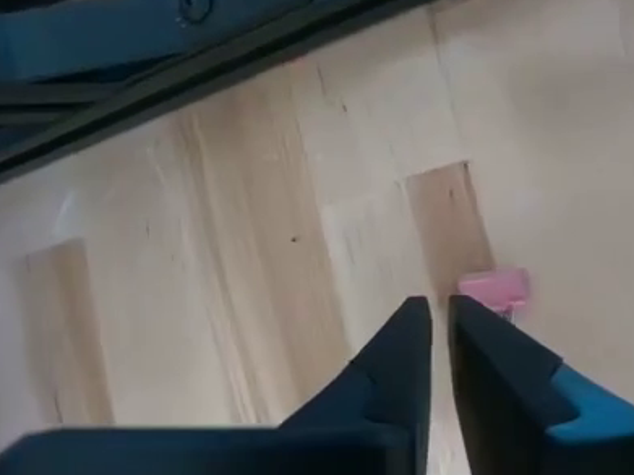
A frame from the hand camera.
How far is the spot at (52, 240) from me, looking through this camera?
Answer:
Around 201 millimeters.
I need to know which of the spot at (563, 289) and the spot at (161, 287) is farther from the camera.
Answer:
The spot at (161, 287).
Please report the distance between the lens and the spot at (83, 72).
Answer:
Around 142 millimeters.
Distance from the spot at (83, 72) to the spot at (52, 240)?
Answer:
Around 80 millimeters.
